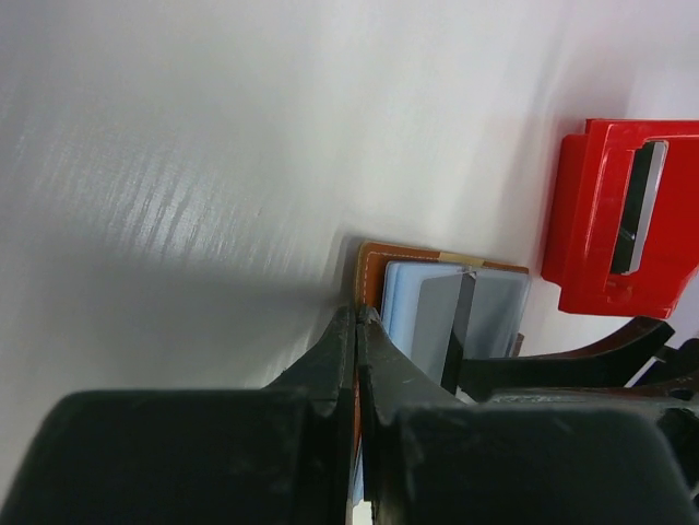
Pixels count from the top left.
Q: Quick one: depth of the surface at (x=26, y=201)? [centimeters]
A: 8.3
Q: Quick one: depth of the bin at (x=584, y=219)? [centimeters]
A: 25.5
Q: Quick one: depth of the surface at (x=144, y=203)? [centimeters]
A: 9.9
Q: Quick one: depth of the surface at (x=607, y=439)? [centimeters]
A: 2.9
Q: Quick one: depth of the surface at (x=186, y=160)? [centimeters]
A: 10.4
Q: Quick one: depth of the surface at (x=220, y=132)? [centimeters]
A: 10.9
